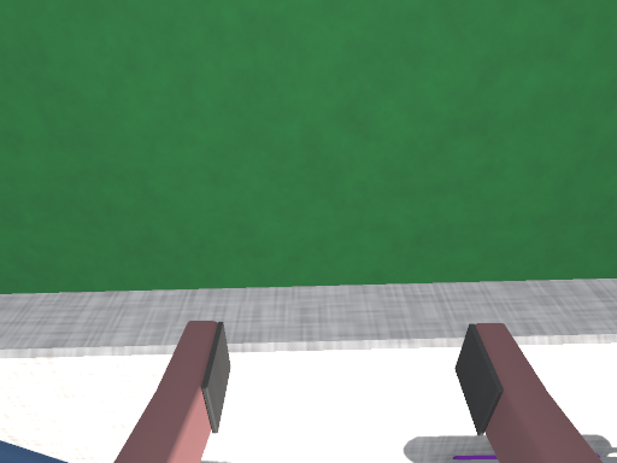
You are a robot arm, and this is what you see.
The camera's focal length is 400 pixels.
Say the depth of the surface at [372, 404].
about 14.3 centimetres
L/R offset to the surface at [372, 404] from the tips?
right: 1.3 centimetres
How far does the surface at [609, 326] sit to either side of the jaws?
right: 8.6 centimetres
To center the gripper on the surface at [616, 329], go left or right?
right
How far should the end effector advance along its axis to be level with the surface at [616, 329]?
about 1.1 centimetres
